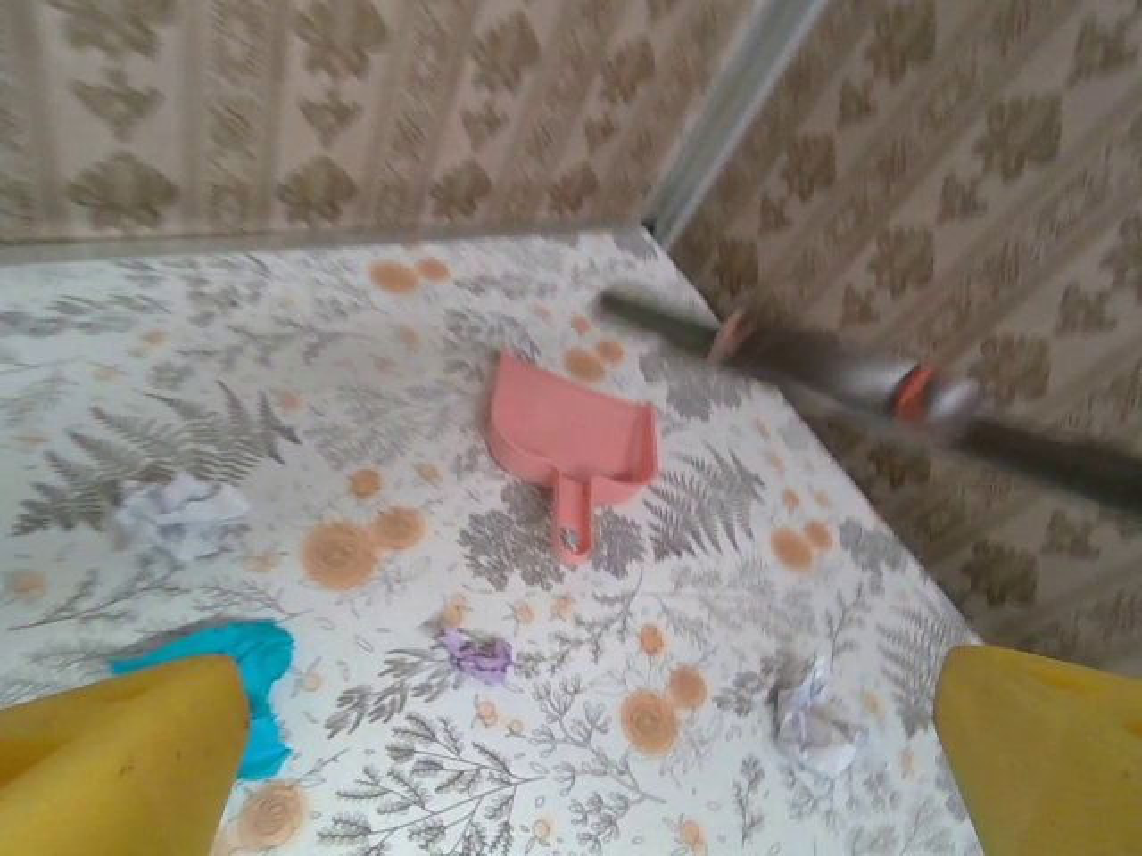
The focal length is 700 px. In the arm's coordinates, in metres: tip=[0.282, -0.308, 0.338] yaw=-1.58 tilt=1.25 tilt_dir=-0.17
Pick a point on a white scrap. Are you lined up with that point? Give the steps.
White scrap: at (812, 716)
Spot straight below the gripper: below the image
Gap right in the image ≈ 0.299 m
Gap up in the image ≈ 0.141 m
Image right, in the arm's axes = (cos(yaw), sin(yaw)) = (cos(-1.58), sin(-1.58)) = (-0.009, -1.000)
Image up, in the arm's axes = (-sin(yaw), cos(yaw)) = (1.000, -0.009)
Move = gap right × image right + gap up × image up = 0.299 × (-0.009, -1.000) + 0.141 × (1.000, -0.009) = (0.138, -0.300) m
Target = tip + move = (0.282, -0.308) + (0.138, -0.300) = (0.420, -0.608) m
Distance to move = √(0.138² + (-0.300)²) = 0.330 m
Lined up (within 0.02 m)? 0.330 ≥ 0.02, so no
